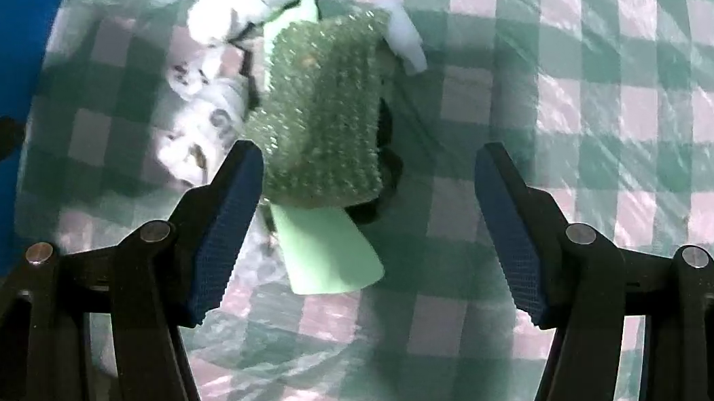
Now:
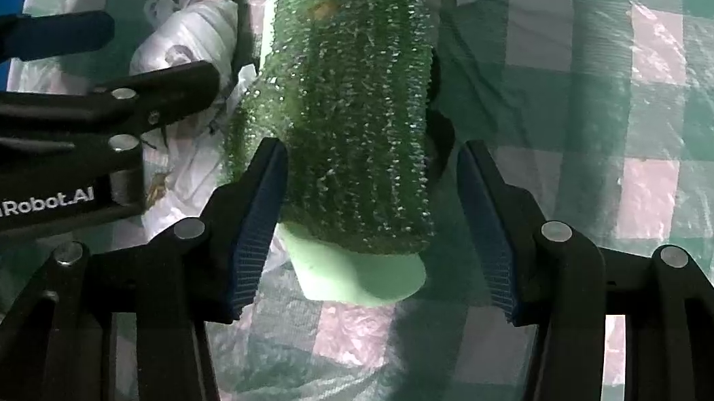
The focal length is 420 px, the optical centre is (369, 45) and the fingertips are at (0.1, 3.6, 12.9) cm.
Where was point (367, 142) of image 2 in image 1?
[336, 169]
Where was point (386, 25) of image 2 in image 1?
[350, 81]
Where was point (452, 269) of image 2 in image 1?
[403, 266]
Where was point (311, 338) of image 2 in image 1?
[297, 322]
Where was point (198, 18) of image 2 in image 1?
[229, 90]
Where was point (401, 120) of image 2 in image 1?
[362, 154]
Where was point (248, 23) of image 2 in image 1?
[254, 86]
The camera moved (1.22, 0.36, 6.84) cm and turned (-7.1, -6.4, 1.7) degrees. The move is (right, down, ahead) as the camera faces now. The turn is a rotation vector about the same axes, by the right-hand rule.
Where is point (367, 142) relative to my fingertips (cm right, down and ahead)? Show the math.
Match in image 1: (336, 169)
Lens distortion: small
Without the rotation = (336, 169) rotated by (7.1, 6.4, -1.7) degrees = (386, 114)
Shift in y = 114 - 142 = -28 px
Pixels from centre = 114 - 45 = 69 px
Depth = (focal length · move down - pixels from centre · move ahead) / shift = (420 · 0.36 - 69 · 6.84) / (-28) = (151.2 - 471.96) / (-28) = -320.76 / (-28) = 11.5 cm
Right of the camera = (x - centre x) · depth / focal length = (367 - 369) · 11.5 / 420 = -0.1 cm
Down from the camera = (y - centre y) · depth / focal length = (142 - 45) · 11.5 / 420 = 2.7 cm
Offset = (right, down, depth) - fingertips = (-0.1, 2.7, 11.5) - (0.1, 3.6, 12.9) = (-0.2, -0.9, -1.4) cm
Between the fingers? maybe
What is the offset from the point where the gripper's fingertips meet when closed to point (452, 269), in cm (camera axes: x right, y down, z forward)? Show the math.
Match in image 1: (403, 266)
Lens distortion: significant, but it mostly cancels in the depth
Without the rotation = (403, 266) rotated by (7.1, 6.4, -1.7) degrees = (453, 204)
Shift in y = 204 - 269 = -65 px
Pixels from centre = 204 - 45 = 159 px
Depth = (focal length · move down - pixels from centre · move ahead) / shift = (420 · 0.36 - 159 · 6.84) / (-65) = (151.2 - 1087.56) / (-65) = -936.36 / (-65) = 14.4 cm
Right of the camera ≈ 3.2 cm
Down from the camera ≈ 8.7 cm
Offset = (right, down, depth) - fingertips = (3.2, 8.7, 14.4) - (0.1, 3.6, 12.9) = (3.1, 5.1, 1.5) cm
Between the fingers? no
